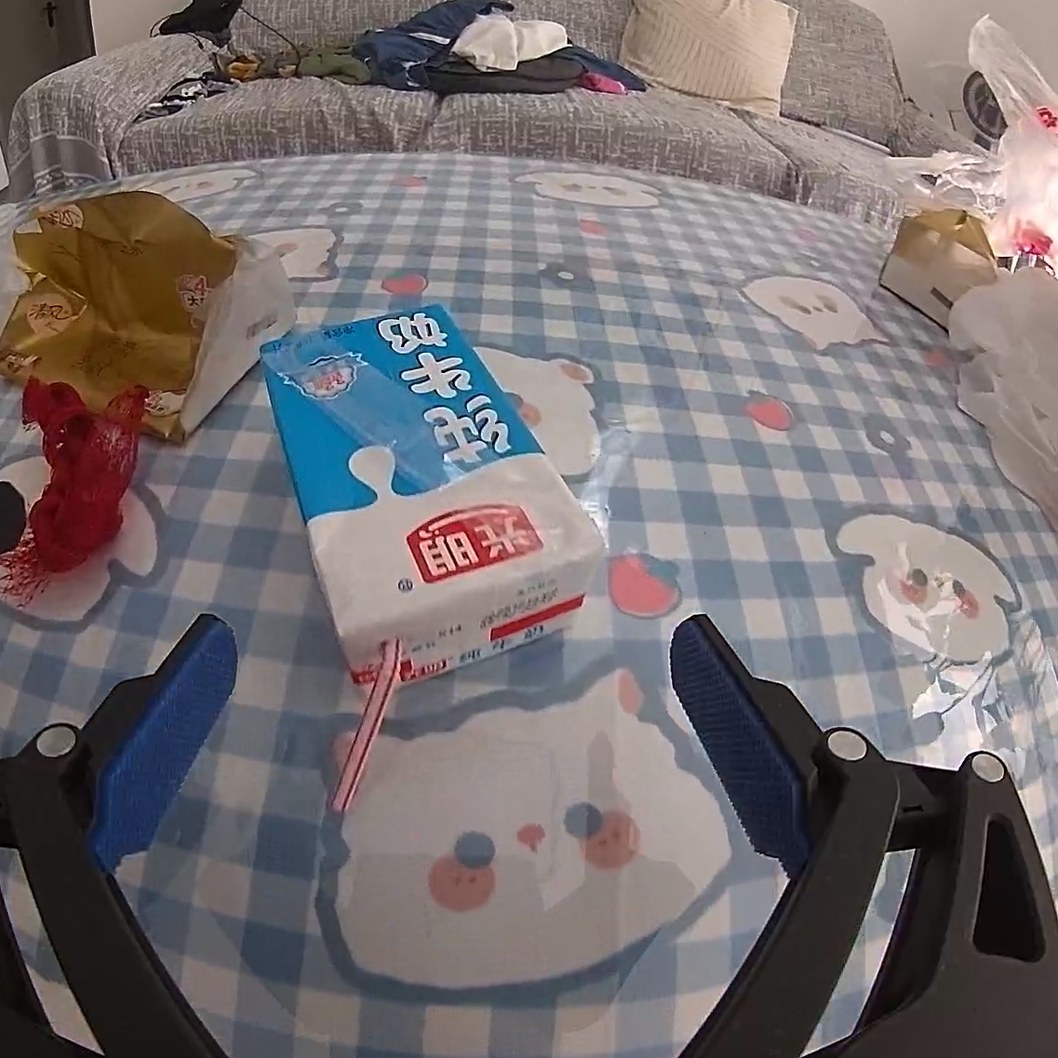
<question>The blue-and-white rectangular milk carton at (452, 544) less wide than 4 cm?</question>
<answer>no</answer>
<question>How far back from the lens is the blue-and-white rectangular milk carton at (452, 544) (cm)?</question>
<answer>approx. 12.9 cm</answer>
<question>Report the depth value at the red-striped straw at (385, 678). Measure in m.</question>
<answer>approx. 0.118 m</answer>
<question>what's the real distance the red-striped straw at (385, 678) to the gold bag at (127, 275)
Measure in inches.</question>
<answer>approx. 8.3 in</answer>
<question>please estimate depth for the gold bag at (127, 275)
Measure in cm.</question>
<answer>approx. 21.7 cm</answer>
